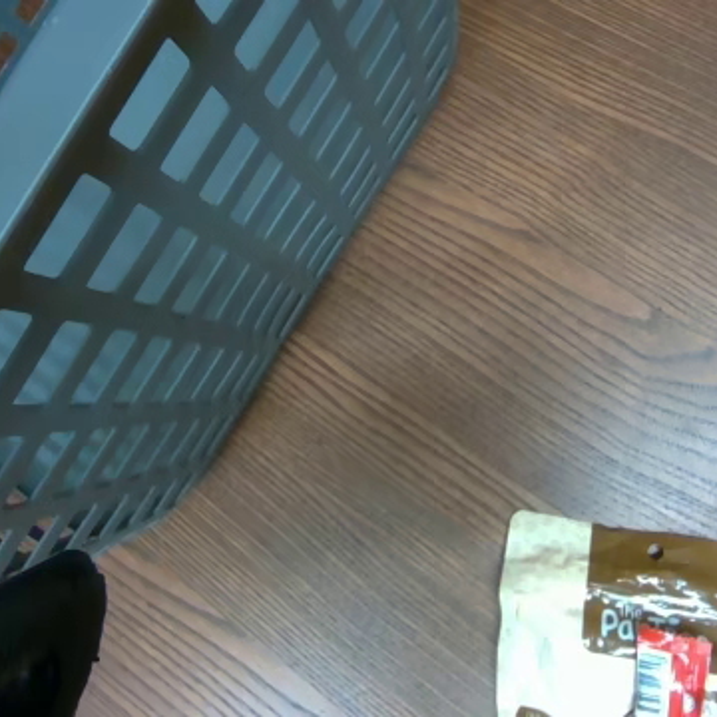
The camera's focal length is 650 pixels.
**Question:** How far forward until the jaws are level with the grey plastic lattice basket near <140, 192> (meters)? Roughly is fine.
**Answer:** 0.10 m

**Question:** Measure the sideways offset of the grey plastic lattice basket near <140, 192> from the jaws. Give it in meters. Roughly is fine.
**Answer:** left: 0.08 m

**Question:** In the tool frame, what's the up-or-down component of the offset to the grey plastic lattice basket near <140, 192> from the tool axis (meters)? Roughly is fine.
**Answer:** up: 0.04 m

